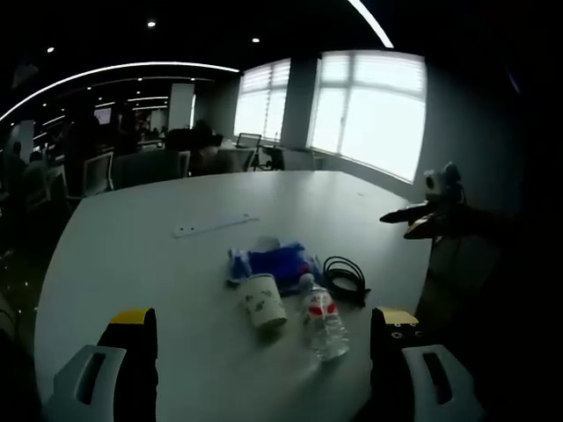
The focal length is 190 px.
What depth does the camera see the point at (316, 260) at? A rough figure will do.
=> Approximately 43 centimeters.
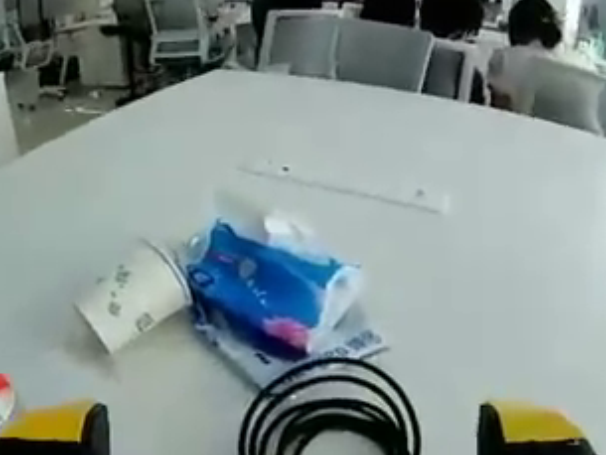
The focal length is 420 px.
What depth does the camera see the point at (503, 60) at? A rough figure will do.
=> Approximately 128 centimeters.
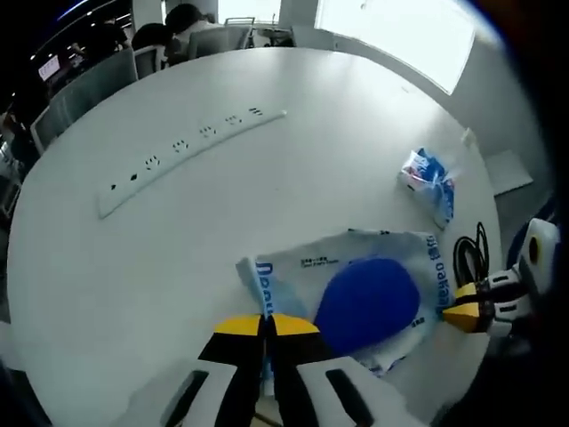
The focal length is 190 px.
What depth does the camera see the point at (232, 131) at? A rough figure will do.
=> Approximately 22 centimeters.
